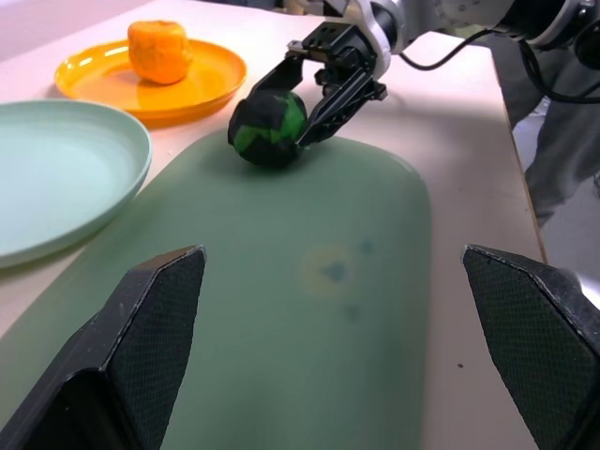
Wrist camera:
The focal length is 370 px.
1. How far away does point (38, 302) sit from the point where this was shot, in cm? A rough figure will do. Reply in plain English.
Point (38, 302) sits 20 centimetres from the camera.
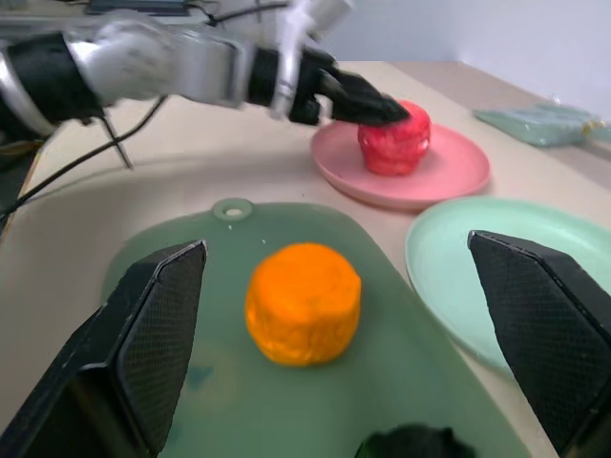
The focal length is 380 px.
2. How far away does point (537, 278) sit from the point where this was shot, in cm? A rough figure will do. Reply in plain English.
Point (537, 278) sits 7 centimetres from the camera.
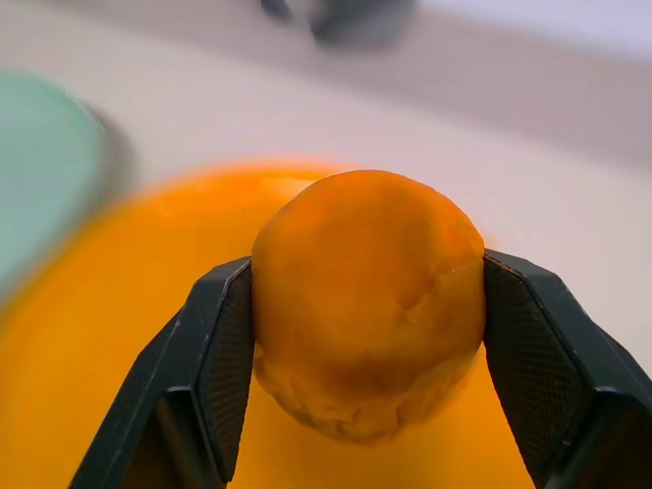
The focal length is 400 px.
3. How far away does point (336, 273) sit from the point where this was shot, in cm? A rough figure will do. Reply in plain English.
Point (336, 273) sits 8 centimetres from the camera.
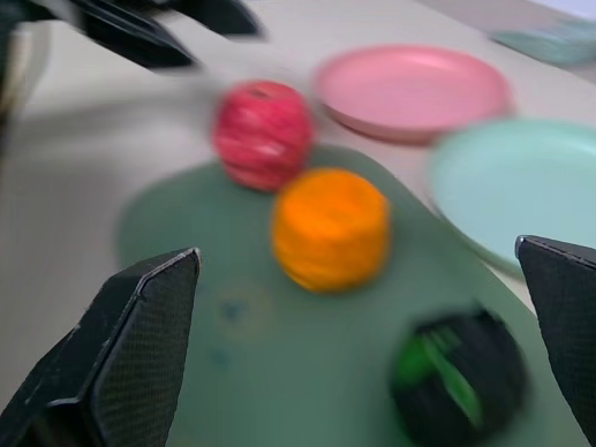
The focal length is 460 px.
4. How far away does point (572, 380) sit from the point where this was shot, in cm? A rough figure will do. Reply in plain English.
Point (572, 380) sits 8 centimetres from the camera.
